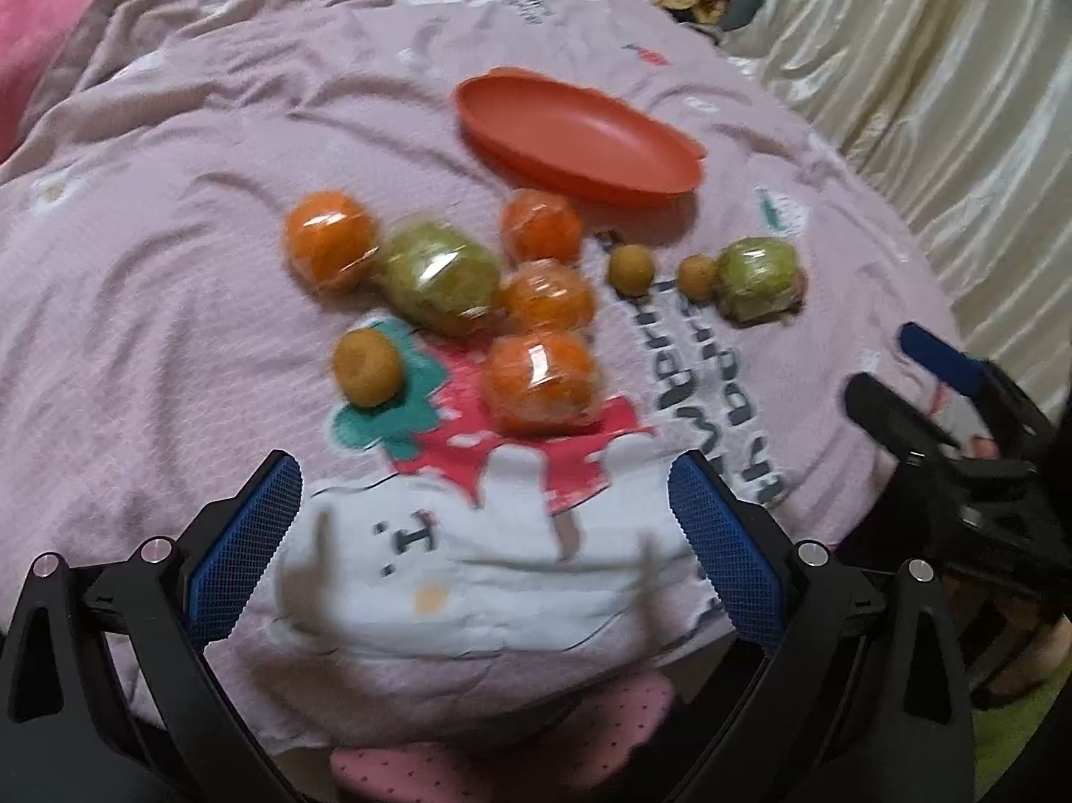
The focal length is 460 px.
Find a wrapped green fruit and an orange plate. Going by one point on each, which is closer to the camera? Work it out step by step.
Wrapped green fruit: at (442, 287), depth ≈ 15.8 cm
Orange plate: at (574, 143), depth ≈ 26.6 cm
Depths: 15.8 < 26.6
Closer: wrapped green fruit
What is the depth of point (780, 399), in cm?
19.0
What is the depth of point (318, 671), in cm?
11.0
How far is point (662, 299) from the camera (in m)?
0.215
